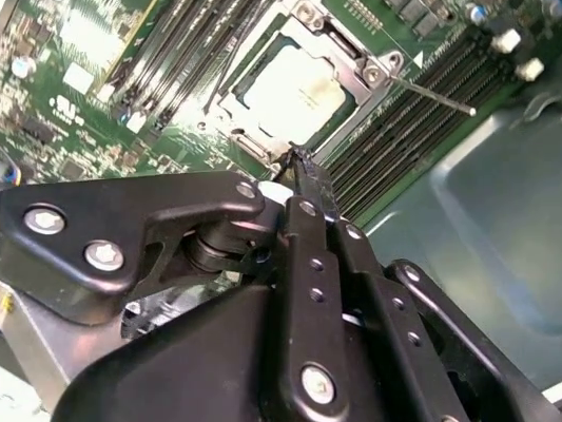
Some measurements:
[request] Camera-wise, pixel <299, 154> or the thin socket lever located at <431, 97>, which is closer? Reply in plain English.
[reply] It's pixel <299, 154>.
[request] Camera-wise, the cpu located at <289, 90> or pixel <545, 219>, which is closer? Reply in plain English.
[reply] It's pixel <545, 219>.
[request] Please tell me the depth of pixel <210, 3> as seen from the camera. Reply in plain English.
[reply] It's 8.0 inches away.
